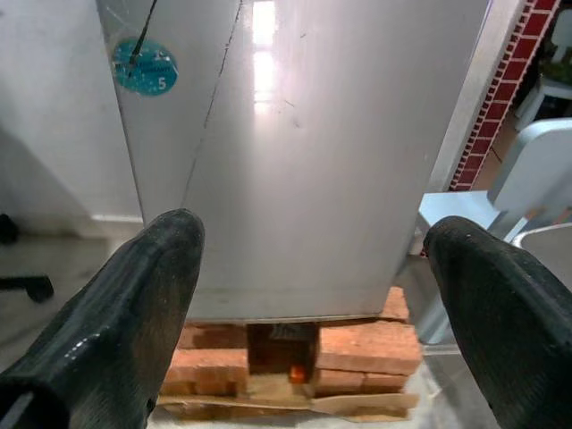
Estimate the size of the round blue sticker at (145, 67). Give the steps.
Real size ≈ 7.0 cm
Edges: (113, 63), (177, 72)
Size in pixels = √((177 - 113)² + (72 - 63)²) = 65 px
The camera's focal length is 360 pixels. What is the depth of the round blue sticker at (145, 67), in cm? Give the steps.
Depth = focal length × real size / size in pixels = 360 × 7.0 / 65 = 38.8 cm
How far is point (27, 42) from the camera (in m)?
0.833
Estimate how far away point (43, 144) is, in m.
0.970
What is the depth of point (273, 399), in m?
0.816
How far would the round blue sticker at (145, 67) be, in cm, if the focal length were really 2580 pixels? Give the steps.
Depth = focal length × real size / size in pixels = 2580 × 7.0 / 65 = 277.8 cm
